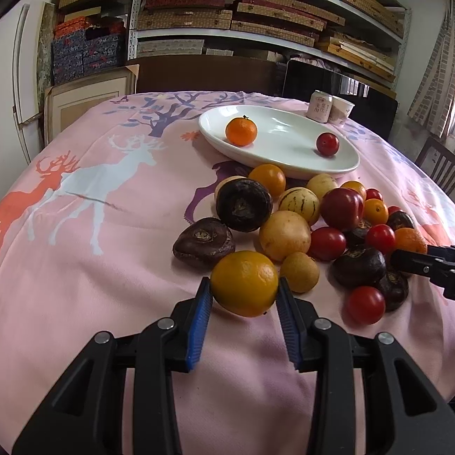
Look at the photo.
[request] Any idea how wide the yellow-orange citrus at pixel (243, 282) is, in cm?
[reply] 3.6 centimeters
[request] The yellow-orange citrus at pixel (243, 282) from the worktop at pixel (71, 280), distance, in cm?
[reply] 12.3 centimeters
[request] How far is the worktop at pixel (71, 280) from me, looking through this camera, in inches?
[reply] 4.5 inches
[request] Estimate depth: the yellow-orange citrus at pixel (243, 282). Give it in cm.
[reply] 10.5 centimeters
